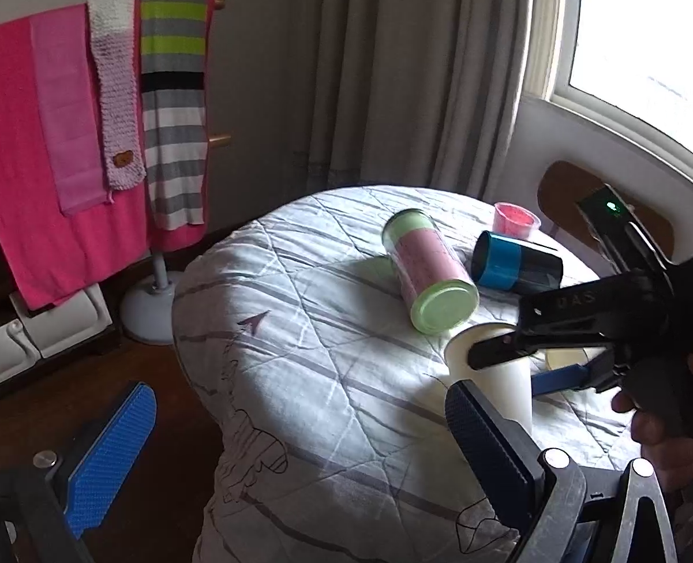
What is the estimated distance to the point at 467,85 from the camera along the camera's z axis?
2.761ft

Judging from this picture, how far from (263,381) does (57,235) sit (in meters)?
0.83

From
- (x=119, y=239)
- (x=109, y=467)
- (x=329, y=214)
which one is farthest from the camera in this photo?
(x=119, y=239)

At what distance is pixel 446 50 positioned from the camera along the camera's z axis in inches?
33.15

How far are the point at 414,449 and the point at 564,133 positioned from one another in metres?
0.98

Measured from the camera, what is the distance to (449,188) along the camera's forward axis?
1.03 m

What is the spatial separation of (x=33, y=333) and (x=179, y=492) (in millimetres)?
639

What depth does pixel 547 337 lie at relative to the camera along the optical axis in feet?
0.56

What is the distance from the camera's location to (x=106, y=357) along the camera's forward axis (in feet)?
3.22

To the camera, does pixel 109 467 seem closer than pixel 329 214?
Yes

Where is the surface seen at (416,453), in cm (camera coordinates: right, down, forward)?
(5.2, 11.8, 22.4)

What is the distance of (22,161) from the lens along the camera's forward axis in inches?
21.50

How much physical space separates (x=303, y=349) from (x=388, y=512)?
147 mm

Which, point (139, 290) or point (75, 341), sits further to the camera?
point (139, 290)

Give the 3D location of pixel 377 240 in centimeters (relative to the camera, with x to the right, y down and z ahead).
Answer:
(3.9, -5.2, 44.5)

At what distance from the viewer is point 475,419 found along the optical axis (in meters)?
0.10

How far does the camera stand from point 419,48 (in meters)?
0.91

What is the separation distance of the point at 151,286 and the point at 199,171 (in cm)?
50.2

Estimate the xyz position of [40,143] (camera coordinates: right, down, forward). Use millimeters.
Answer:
(-722, -341, 567)

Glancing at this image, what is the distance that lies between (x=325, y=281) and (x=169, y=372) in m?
0.88

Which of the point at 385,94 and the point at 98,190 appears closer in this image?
the point at 98,190

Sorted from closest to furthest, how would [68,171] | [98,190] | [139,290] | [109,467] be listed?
1. [109,467]
2. [68,171]
3. [98,190]
4. [139,290]

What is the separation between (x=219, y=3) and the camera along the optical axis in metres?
0.75
